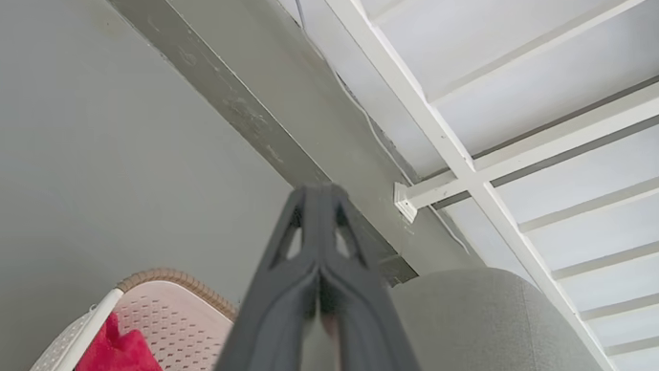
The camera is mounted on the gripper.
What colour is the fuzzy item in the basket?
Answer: Bright red
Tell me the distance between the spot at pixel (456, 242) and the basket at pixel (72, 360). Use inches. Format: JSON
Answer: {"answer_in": 42.7}
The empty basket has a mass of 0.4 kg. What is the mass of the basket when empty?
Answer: The empty basket has a mass of 0.4 kg.
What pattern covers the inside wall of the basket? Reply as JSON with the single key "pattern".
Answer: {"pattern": "rows of small holes"}
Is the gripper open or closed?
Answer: Closed, or nearly so
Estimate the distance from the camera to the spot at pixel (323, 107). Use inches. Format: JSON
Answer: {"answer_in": 37.5}
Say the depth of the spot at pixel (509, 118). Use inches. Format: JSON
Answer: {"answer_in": 44.7}
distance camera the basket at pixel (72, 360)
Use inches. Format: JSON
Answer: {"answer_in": 12.4}
